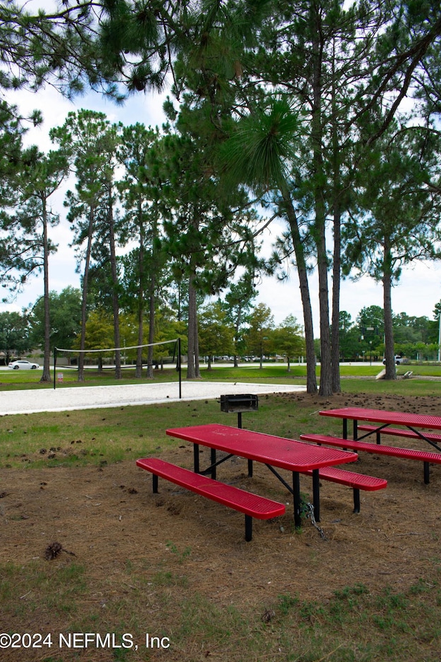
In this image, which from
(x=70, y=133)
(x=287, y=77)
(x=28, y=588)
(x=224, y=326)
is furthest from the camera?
(x=224, y=326)

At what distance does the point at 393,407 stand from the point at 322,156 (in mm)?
6229

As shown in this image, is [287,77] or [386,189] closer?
[386,189]

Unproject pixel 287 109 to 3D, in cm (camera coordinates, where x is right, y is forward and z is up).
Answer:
(60, 438, 200)

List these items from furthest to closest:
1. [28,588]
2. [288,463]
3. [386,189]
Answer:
[386,189], [288,463], [28,588]

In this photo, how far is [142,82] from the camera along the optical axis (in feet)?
16.3

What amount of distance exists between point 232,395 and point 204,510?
6.69 feet

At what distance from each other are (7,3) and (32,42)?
1.30 ft

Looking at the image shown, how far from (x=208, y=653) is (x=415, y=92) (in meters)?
8.78

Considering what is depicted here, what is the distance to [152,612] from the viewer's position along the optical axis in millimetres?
2531

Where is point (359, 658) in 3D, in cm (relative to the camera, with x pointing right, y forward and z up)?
(62, 214, -145)

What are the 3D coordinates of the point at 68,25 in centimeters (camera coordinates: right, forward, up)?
(-148, 474, 298)

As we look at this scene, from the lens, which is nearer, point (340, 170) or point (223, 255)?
point (340, 170)

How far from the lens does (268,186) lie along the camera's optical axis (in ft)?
17.8

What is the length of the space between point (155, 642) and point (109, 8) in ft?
15.6

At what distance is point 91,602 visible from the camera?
2635 mm

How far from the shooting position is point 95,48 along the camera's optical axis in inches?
192

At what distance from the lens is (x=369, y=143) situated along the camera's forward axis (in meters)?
6.16

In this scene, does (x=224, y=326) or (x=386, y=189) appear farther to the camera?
(x=224, y=326)

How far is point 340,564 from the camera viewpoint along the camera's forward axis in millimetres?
3078

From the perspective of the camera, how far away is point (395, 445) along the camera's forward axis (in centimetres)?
671

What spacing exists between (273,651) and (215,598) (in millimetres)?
535

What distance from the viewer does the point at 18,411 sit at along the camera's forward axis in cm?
1144
